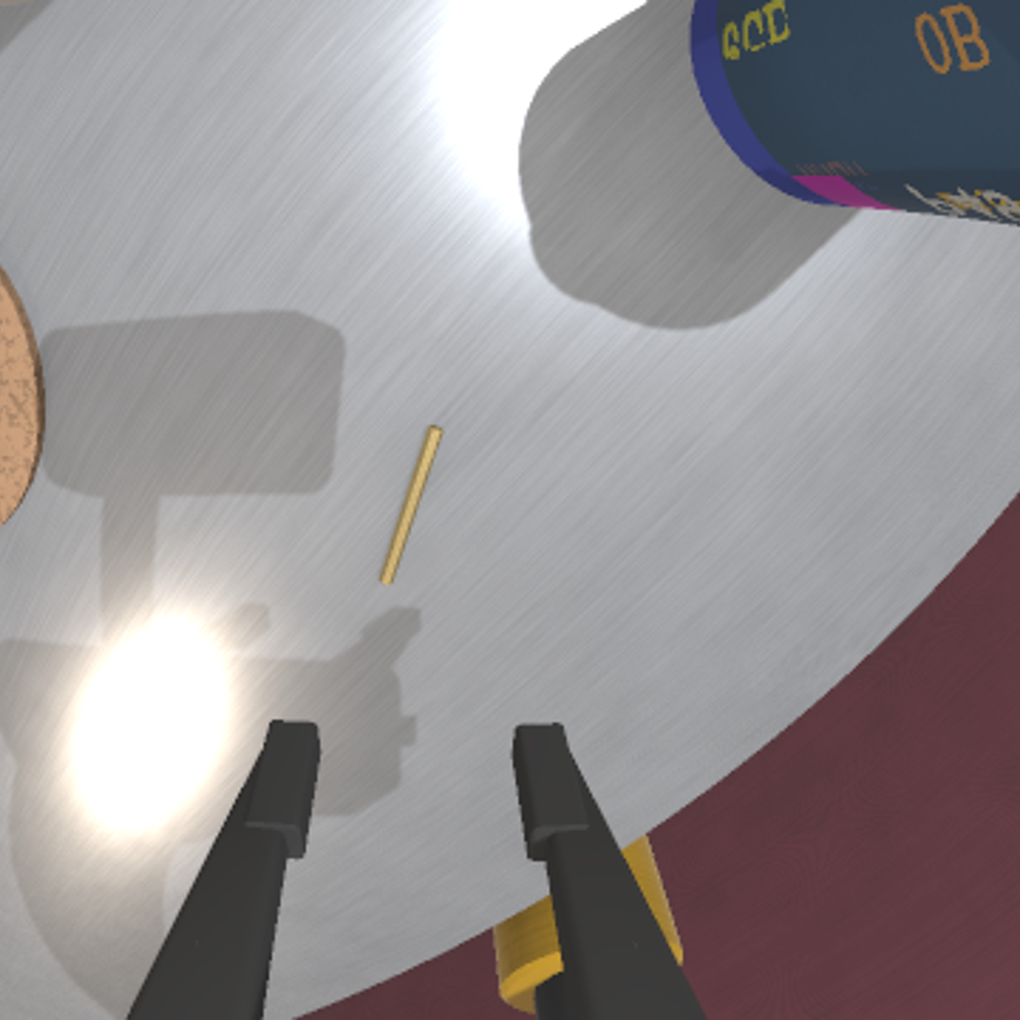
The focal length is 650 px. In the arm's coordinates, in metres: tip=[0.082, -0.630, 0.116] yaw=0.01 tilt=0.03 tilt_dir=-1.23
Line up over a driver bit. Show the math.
Driver bit: pixel (412, 502)
Spot straight below the gripper: (415, 543)
Error right in the picture ≈ -0.001 m
Error up in the picture ≈ 0.013 m
Picture right, in the arm's axes = (cos(yaw), sin(yaw)) = (cos(0.01), sin(0.01)) = (1.000, 0.010)
Picture up, in the arm's axes = (-sin(yaw), cos(yaw)) = (-0.010, 1.000)
Move = error right × picture right + error up × picture up = -0.001 × (1.000, 0.010) + 0.013 × (-0.010, 1.000) = (-0.001, 0.013) m
New position = tip + move = (0.082, -0.630) + (-0.001, 0.013) = (0.081, -0.617) m
Distance to move = √((-0.001)² + 0.013²) = 0.013 m
Lined up to begin with (within 0.02 m)? 0.013 < 0.02, so yes
